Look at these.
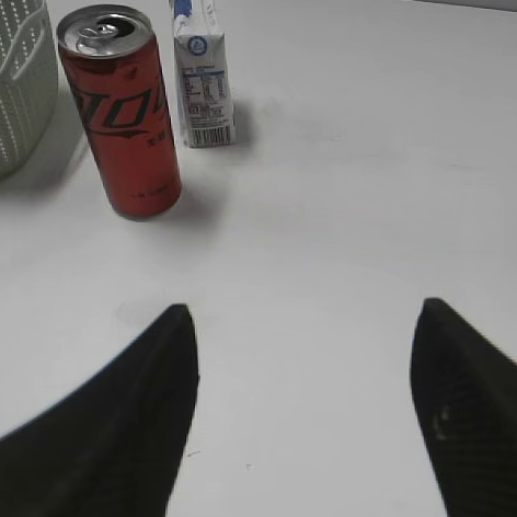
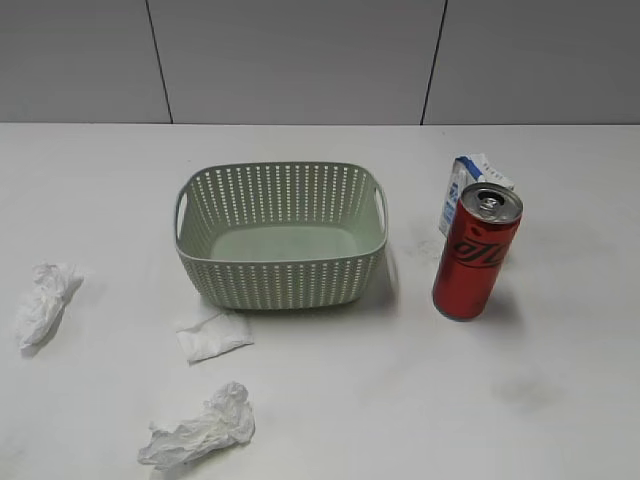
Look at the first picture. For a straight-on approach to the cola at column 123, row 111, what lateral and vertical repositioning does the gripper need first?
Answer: Approximately 10.6 cm left and 0.7 cm up.
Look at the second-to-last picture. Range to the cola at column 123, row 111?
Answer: Estimated at 32.2 cm.
